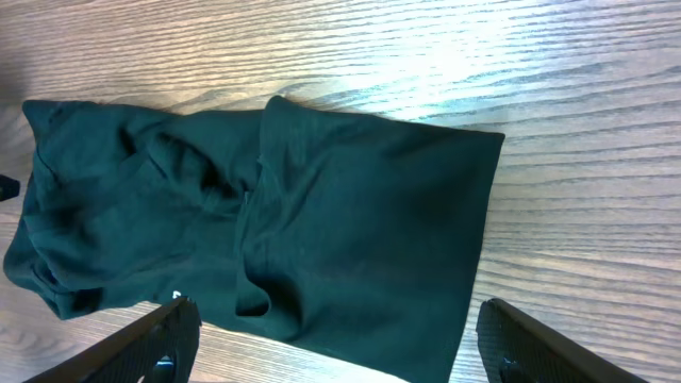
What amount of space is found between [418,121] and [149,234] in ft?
0.729

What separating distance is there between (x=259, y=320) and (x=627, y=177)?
0.264m

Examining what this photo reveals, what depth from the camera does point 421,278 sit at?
242 millimetres

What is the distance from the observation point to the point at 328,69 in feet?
0.820

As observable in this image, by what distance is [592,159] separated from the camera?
21.1 cm

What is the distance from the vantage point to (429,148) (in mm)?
223

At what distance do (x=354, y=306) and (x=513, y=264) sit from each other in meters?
0.117

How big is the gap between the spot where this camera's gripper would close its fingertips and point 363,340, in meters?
0.192

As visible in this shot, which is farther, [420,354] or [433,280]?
[420,354]

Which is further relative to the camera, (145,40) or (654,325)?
(145,40)

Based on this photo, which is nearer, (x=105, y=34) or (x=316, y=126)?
(x=316, y=126)

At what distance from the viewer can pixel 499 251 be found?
240 mm

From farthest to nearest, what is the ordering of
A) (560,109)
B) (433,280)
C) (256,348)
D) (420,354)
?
(256,348) > (420,354) > (433,280) > (560,109)

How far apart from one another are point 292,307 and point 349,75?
0.589 ft

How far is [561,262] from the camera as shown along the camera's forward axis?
0.751ft

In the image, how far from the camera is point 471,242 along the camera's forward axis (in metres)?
0.238

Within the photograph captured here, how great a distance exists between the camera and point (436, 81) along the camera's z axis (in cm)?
22.9

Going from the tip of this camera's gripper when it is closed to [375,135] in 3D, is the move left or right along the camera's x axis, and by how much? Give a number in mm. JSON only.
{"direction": "right", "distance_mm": 25}

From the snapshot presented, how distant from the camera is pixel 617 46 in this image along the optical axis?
0.641 ft

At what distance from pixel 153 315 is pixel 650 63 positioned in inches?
10.46

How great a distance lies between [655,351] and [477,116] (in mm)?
192

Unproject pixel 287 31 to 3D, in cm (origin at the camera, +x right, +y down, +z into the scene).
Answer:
(-3.6, -11.7, 25.3)

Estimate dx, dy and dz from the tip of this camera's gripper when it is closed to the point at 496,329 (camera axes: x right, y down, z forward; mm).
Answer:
(40, 0, -10)

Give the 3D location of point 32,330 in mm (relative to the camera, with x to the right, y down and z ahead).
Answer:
(-395, 182, 444)

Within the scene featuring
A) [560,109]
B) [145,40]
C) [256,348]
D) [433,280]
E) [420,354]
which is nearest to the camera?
[560,109]

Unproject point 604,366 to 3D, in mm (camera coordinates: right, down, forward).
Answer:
(46, 30, 58)

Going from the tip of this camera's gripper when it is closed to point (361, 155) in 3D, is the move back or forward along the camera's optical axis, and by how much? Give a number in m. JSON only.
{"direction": "forward", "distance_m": 0.132}
